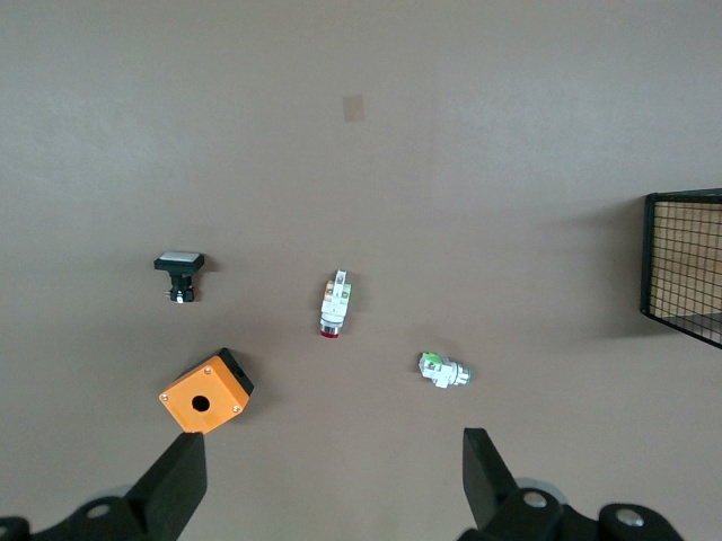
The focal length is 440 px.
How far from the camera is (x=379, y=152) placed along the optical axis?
53.2 cm

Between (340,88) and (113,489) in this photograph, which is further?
(113,489)

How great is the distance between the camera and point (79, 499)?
24.47 inches

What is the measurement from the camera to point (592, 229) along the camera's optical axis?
555mm

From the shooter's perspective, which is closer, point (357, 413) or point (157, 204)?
point (157, 204)

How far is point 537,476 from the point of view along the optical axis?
24.69 inches

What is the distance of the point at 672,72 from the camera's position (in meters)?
0.519

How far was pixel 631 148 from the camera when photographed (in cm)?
53.6

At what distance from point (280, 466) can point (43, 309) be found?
0.379 m

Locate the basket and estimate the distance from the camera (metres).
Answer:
(684, 265), 0.531 metres

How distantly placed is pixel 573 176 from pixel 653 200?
10.4cm

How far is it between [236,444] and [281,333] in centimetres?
17.8

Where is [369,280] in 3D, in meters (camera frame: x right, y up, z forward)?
(0.006, -0.006, 0.564)

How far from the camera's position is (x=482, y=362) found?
0.590 metres

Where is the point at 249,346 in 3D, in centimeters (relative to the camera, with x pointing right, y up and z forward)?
(-15.2, -9.5, 58.0)

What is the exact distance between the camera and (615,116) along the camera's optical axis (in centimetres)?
52.8

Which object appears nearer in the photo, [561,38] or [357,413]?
[561,38]

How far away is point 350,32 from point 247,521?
2.209 ft
